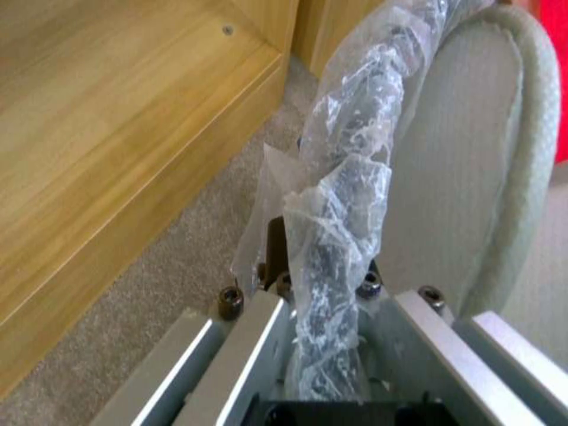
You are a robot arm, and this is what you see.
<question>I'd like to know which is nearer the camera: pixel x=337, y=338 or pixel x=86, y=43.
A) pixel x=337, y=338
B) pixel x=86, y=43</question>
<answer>A</answer>
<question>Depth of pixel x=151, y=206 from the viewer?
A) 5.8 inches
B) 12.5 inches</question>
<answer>B</answer>
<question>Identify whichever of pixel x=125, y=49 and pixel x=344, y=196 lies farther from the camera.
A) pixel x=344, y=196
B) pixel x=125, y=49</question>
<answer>B</answer>
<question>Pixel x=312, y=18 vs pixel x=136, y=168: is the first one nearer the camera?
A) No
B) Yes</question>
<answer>A</answer>
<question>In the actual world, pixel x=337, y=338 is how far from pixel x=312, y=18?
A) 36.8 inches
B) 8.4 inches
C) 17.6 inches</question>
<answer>C</answer>
